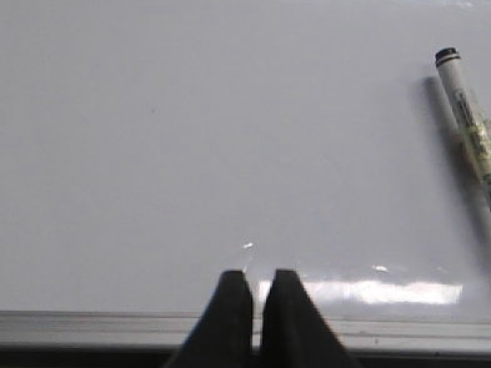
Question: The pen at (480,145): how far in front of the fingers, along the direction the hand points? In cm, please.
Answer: Around 23.6 cm forward.

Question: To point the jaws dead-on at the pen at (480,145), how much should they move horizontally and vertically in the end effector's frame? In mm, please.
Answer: Move 131 mm right and 57 mm down.

